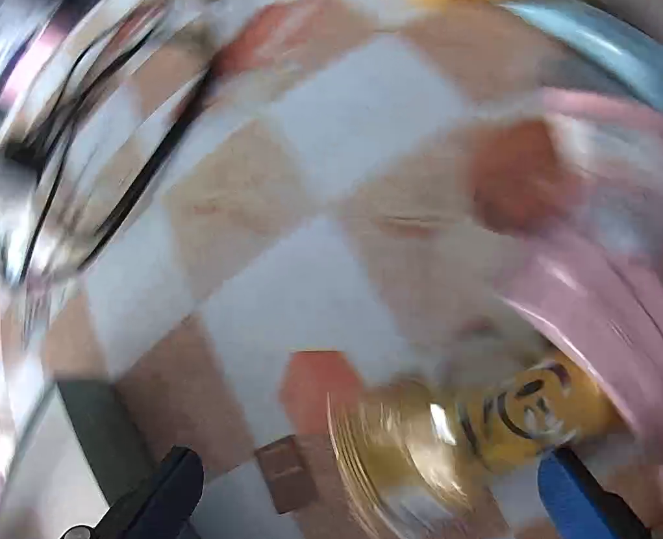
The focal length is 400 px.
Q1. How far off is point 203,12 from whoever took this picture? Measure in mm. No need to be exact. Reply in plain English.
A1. Relative to the camera, point 203,12 sits at a depth of 254 mm.

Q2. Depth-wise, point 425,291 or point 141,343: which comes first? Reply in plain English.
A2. Of point 425,291 and point 141,343, the shallower in depth is point 425,291.

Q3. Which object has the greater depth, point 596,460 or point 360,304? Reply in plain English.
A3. Of the two, point 596,460 and point 360,304, the farther is point 360,304.

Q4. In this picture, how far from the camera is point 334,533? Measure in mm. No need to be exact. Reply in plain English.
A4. The camera sees point 334,533 at a depth of 139 mm.

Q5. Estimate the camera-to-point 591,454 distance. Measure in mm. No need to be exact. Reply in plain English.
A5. Relative to the camera, point 591,454 sits at a depth of 109 mm.

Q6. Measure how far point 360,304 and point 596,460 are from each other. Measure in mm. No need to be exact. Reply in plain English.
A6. Between point 360,304 and point 596,460, the distance is 111 mm.

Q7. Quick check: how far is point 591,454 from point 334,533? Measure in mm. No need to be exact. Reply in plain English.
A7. The real-world distance between point 591,454 and point 334,533 is approximately 108 mm.

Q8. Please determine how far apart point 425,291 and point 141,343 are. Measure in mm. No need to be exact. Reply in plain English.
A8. The estimated distance from point 141,343 to point 425,291 is 150 mm.

